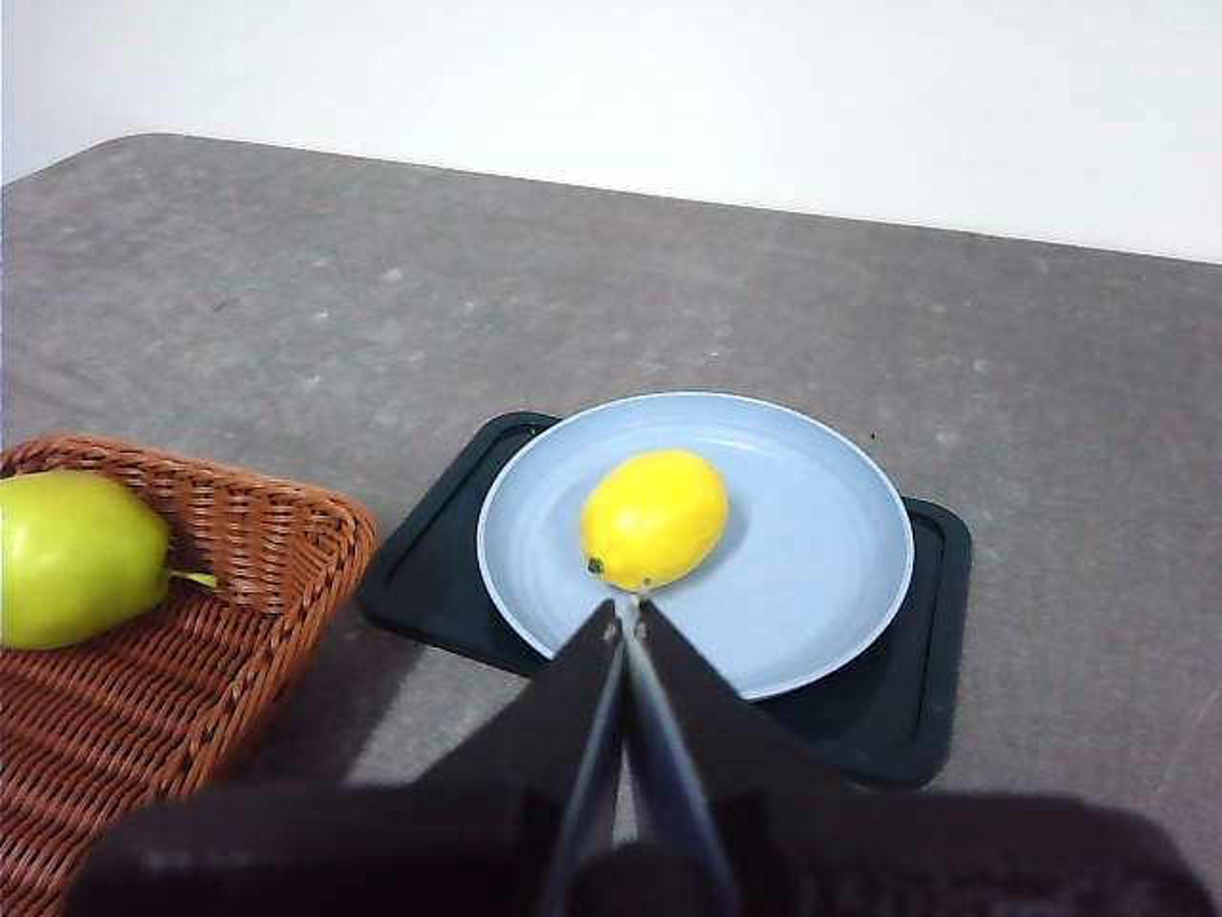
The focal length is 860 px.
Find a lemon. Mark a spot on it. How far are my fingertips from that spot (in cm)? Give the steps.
Where the fingertips would meet: at (633, 662), depth ≈ 12.3 cm
Lemon: at (653, 520), depth ≈ 36.2 cm
Forward = object depth - fingertip depth = 36.2 - 12.3 = 23.9 cm
Right of the fingertips ≈ 1.1 cm
Down from the fingertips ≈ -0.2 cm
Distance = √(forward² + right² + down²) = √(23.9² + 1.1² + (-0.2)²) = 23.9 cm
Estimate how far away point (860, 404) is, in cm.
51.4
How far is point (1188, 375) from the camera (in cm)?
53.0
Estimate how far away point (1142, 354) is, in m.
0.548
